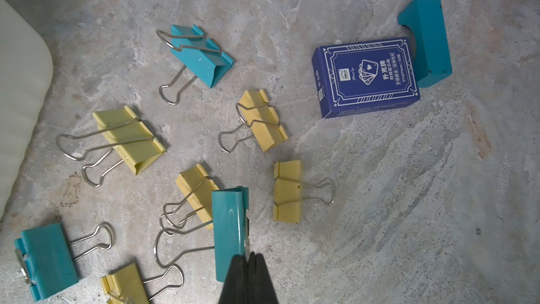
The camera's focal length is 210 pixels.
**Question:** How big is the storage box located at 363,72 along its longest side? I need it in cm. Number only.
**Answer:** 8.7

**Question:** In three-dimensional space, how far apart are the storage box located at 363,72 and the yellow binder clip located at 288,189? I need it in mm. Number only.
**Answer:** 122

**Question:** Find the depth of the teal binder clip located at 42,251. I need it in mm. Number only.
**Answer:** 163

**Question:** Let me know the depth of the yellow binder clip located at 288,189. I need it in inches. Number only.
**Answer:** 7.4

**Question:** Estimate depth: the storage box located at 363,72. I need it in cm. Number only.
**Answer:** 19.4

